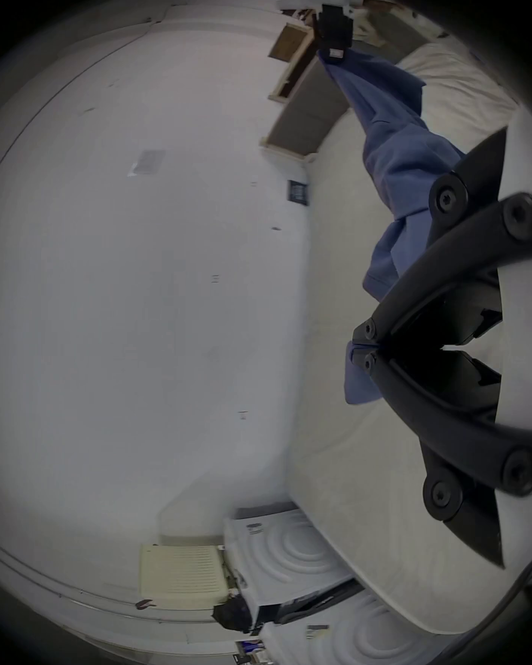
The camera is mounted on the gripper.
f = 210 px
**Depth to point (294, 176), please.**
Approx. 1113mm.

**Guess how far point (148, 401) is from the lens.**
Approx. 849mm.

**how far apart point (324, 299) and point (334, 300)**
Approx. 78mm.

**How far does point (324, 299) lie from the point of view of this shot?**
Approx. 883mm.

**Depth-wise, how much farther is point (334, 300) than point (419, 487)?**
Approx. 471mm.

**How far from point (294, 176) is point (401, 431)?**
Approx. 1403mm.

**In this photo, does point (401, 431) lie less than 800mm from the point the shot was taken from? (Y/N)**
Y.

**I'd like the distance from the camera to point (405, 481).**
Approx. 380mm.

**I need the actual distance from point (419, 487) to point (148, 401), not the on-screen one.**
Approx. 1048mm.

